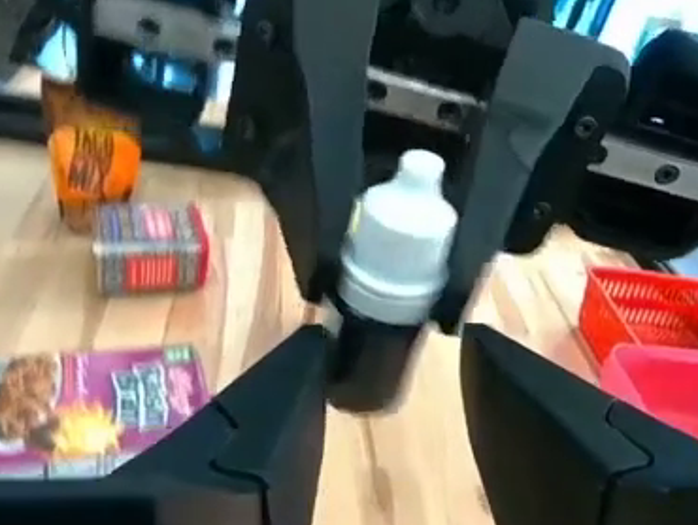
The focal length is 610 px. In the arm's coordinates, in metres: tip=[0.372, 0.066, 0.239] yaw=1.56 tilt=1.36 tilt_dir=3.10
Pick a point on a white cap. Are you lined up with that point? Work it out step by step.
White cap: at (397, 248)
Spot straight below the gripper: (406, 357)
Error right in the image ≈ -0.008 m
Error up in the image ≈ -0.008 m, ignoring height (the point only appears above the landing spot because of the viewpoint)
Image right, in the arm's axes = (cos(yaw), sin(yaw)) = (cos(1.56), sin(1.56)) = (0.011, 1.000)
Image up, in the arm's axes = (-sin(yaw), cos(yaw)) = (-1.000, 0.011)
Move = error right × image right + error up × image up = -0.008 × (0.011, 1.000) + (-0.008) × (-1.000, 0.011) = (0.008, -0.008) m
Target = tip + move = (0.372, 0.066) + (0.008, -0.008) = (0.380, 0.058) m
Length of the move = √(0.008² + (-0.008)²) = 0.011 m
Lined up (within 0.02 m)? 0.011 < 0.02, so yes
